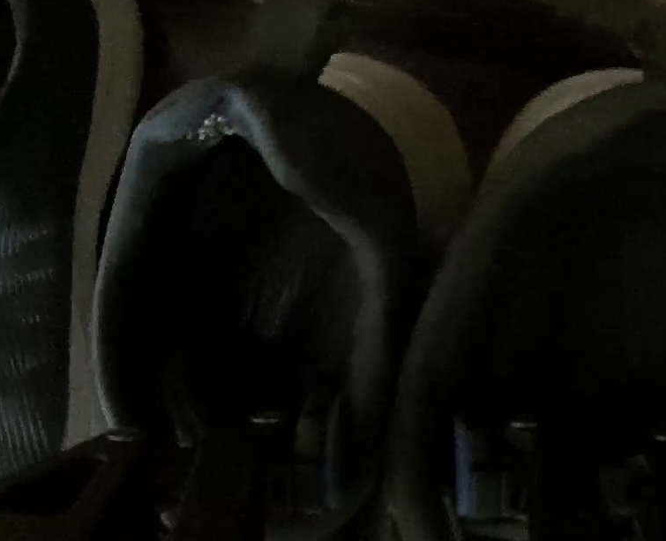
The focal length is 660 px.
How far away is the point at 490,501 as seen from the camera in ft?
0.311

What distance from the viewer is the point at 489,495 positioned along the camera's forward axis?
0.095 meters

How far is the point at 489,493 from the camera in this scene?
0.095 m

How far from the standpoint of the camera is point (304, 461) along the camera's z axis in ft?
0.326

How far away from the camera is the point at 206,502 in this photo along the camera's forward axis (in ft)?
0.245
